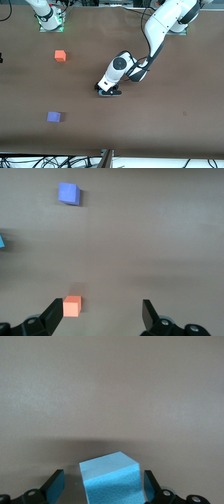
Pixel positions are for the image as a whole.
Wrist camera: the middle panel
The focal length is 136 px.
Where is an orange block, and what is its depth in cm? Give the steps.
Position in the image: (72, 306)
Opposite edges: (72, 295), (72, 316)
Size in the image = 316 - 295 = 21 px
Physical size: about 8.5 cm
Distance = focal length * physical size / size in the image = 136 * 8.5 / 21 = 55.0 cm
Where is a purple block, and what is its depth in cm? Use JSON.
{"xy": [69, 193], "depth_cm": 47.0}
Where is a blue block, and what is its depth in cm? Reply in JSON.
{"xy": [1, 241], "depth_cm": 53.7}
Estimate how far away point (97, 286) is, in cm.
59.6
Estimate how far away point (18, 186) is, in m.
0.517
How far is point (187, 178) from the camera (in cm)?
52.1
